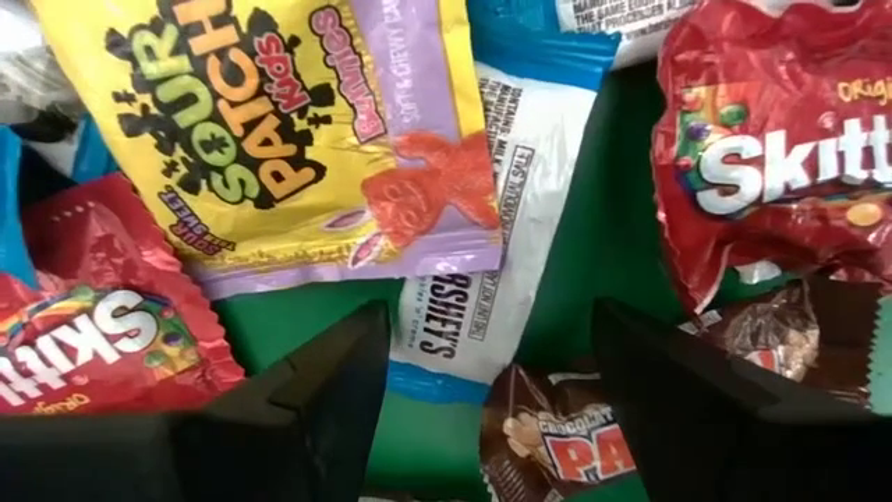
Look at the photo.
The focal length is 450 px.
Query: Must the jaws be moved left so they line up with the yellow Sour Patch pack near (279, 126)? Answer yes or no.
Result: Yes.
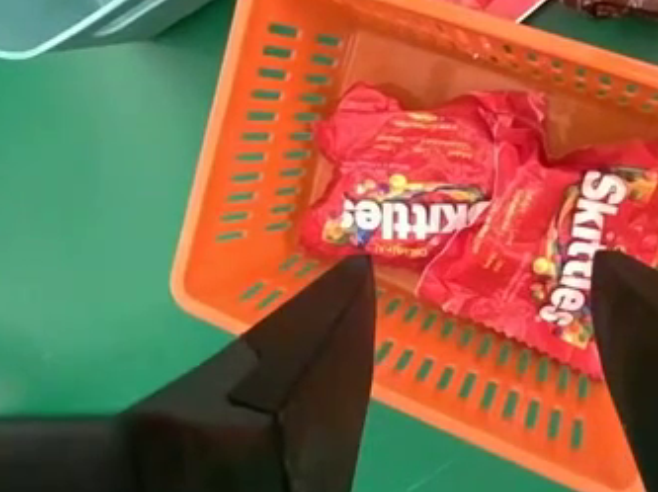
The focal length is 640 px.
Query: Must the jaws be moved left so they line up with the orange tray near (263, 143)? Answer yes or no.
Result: Yes.
